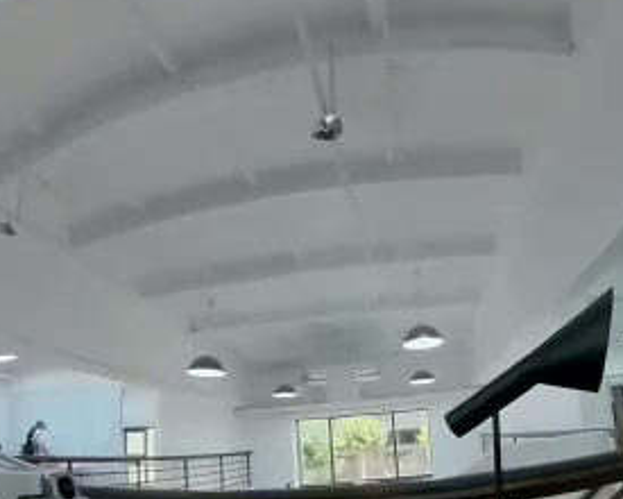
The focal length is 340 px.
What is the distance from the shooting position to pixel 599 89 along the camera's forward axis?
74.43 inches

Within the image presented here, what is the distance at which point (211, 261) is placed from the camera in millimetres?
5499

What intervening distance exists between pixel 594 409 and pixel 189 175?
504.8 cm

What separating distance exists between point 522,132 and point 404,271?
279.9cm

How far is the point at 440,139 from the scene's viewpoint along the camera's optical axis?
3.404 m

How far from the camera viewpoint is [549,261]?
291.7cm

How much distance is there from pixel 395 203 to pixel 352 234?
873mm

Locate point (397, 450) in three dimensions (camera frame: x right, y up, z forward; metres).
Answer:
(1.622, -4.150, 6.196)

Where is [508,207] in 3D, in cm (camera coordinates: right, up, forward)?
(246.3, 66.3, 404.5)

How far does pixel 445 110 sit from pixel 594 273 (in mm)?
1999

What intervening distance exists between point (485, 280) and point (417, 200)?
234.5 centimetres

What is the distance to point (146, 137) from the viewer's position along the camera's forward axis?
3524 mm

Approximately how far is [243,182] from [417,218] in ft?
7.165

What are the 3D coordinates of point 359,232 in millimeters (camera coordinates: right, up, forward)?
(633, 241, 4796)

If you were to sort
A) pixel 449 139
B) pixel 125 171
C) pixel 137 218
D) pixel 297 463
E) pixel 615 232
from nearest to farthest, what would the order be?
pixel 615 232
pixel 449 139
pixel 125 171
pixel 137 218
pixel 297 463

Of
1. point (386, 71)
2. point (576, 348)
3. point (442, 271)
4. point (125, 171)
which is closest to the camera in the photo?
point (576, 348)

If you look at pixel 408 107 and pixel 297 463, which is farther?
pixel 297 463

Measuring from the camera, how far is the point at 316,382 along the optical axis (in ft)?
23.536

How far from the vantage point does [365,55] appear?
2.703m

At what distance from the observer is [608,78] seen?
69.30 inches

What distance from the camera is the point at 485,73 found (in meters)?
2.663

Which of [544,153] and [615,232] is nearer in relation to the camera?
[615,232]
